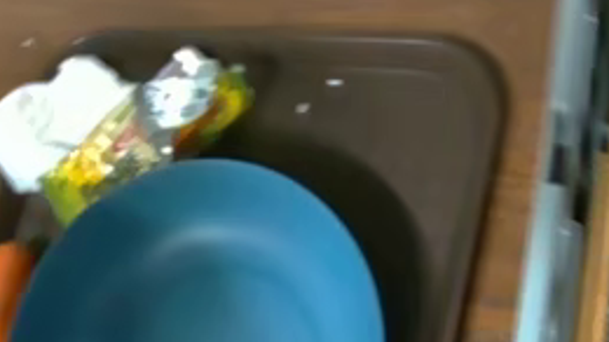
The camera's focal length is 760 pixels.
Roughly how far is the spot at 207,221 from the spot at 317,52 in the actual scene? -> 4.7 in
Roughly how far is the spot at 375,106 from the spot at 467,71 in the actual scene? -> 2.0 in
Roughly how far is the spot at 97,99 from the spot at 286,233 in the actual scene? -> 6.5 in
